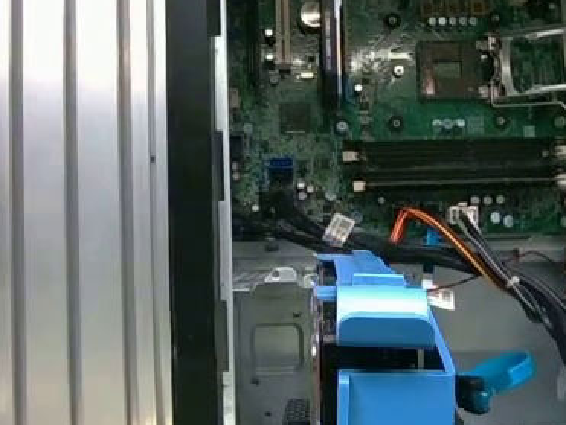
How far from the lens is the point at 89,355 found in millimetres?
449

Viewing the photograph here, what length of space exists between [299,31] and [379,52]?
5.8 cm

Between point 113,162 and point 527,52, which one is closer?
point 527,52

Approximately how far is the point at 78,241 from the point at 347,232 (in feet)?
0.692

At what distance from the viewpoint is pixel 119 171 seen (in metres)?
0.452

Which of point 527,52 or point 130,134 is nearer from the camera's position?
point 527,52

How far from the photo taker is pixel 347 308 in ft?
0.374

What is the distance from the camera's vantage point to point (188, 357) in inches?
10.56

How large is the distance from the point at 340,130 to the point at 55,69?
21.7 cm

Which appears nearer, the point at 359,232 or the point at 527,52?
the point at 359,232

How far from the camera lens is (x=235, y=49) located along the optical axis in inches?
16.93

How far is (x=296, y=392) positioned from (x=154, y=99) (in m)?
0.236

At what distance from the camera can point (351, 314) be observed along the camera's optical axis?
0.363 ft

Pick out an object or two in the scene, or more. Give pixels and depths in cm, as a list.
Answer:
- disk (383, 418): 10.7 cm

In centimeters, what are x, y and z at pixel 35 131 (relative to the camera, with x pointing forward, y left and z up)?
(45.6, 18.1, 6.0)

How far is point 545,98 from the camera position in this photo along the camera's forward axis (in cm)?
41.5

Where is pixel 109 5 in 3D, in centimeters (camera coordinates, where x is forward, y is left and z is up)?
(45.7, 13.0, 15.5)

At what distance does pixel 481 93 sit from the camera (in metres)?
0.419
